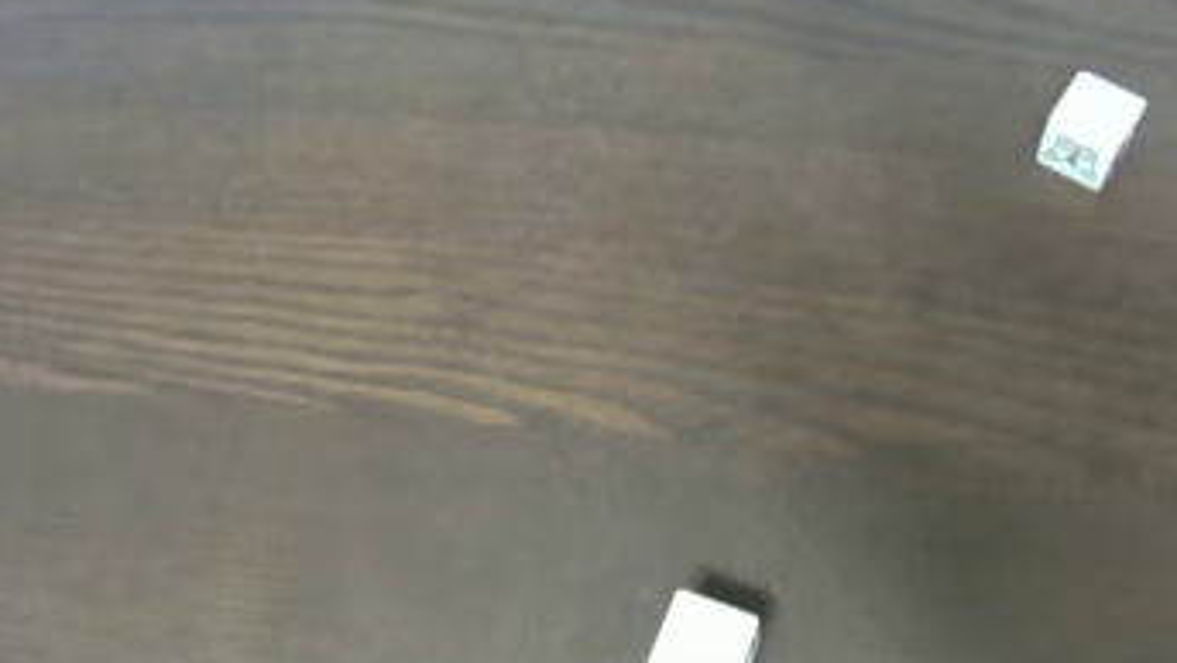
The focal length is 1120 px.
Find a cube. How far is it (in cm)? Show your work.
Pixel: (1092, 121)
Endpoints: (1067, 173), (1111, 84)
Size in pixels = √((1111 - 1067)² + (173 - 84)²) = 99 px
Real size ≈ 3.9 cm
Distance = focal length × real size / size in pixels = 1120 × 3.9 / 99 = 44.1 cm
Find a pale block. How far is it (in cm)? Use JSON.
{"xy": [712, 633], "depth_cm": 38.5}
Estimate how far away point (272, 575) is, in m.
0.431
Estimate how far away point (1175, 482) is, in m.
0.427
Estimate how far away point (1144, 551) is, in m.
0.419
